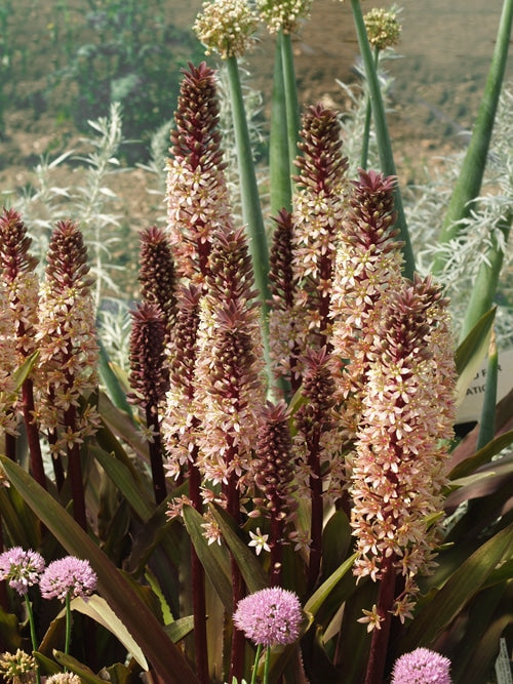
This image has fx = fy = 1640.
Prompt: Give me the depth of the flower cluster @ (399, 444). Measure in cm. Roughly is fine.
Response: 119 centimeters

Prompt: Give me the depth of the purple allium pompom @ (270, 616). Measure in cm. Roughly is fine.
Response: 120 centimeters

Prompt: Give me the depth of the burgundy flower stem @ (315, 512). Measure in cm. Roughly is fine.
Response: 133 centimeters

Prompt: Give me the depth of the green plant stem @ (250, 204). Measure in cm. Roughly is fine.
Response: 178 centimeters

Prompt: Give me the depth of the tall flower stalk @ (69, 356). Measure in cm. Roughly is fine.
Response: 138 centimeters

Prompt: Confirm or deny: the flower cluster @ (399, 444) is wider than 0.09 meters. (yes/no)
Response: no

